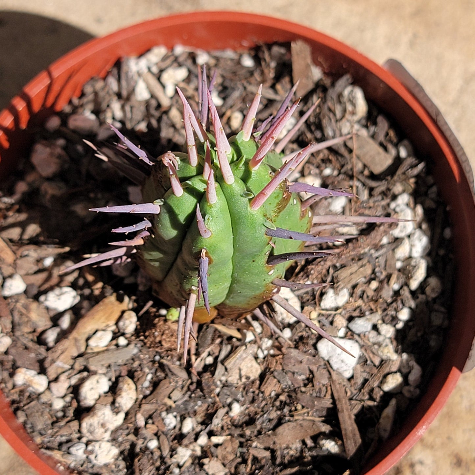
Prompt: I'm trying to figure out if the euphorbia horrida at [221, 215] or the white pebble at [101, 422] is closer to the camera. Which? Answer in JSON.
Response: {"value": "euphorbia horrida"}

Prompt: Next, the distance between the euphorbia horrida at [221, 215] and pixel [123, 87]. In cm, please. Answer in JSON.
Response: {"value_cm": 8}

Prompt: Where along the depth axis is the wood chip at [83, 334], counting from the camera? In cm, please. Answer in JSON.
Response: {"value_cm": 17}

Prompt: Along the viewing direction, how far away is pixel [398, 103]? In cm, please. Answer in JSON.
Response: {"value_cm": 18}

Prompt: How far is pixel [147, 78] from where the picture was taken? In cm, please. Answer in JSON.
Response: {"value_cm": 19}

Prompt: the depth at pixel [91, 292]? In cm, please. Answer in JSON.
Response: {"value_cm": 17}

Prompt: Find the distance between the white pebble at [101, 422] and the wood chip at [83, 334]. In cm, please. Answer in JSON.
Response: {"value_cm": 2}

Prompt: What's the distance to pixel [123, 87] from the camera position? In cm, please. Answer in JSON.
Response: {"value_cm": 19}

